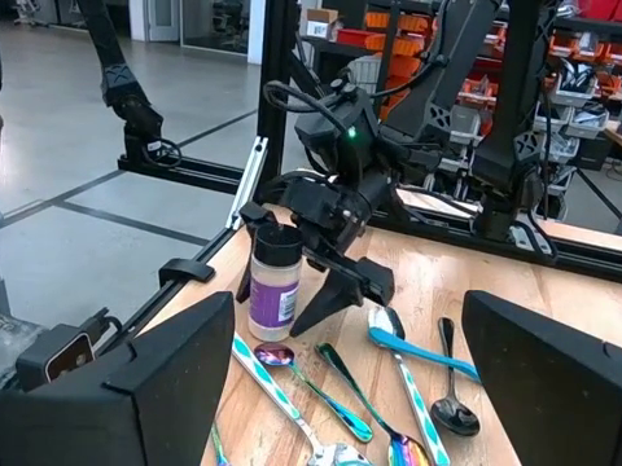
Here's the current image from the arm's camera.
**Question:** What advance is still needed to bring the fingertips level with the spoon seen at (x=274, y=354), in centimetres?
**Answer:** roughly 23.3 centimetres

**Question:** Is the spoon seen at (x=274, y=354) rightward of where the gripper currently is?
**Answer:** no

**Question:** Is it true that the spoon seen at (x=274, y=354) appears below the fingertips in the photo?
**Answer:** yes

